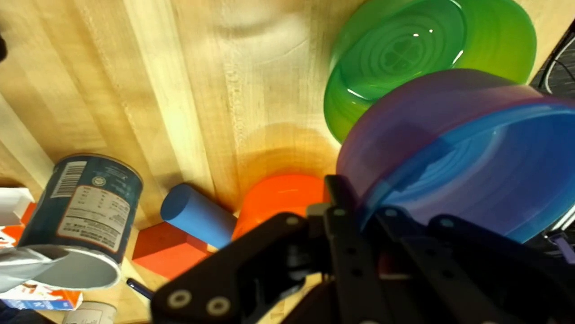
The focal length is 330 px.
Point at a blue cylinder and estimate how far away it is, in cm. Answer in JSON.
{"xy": [190, 212], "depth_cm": 30.1}
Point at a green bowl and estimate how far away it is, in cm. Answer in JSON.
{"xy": [406, 38], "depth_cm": 22.0}
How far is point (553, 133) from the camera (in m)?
0.152
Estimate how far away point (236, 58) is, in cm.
22.5
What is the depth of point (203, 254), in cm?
35.8
